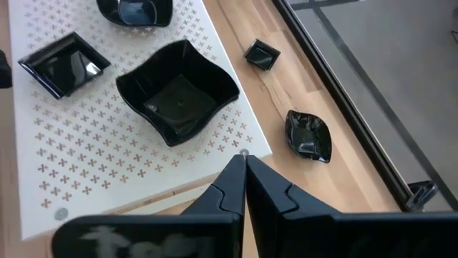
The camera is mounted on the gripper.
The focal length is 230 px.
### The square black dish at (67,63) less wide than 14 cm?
yes

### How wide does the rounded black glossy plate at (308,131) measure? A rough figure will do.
8 cm

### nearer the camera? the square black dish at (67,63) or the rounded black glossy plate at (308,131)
the square black dish

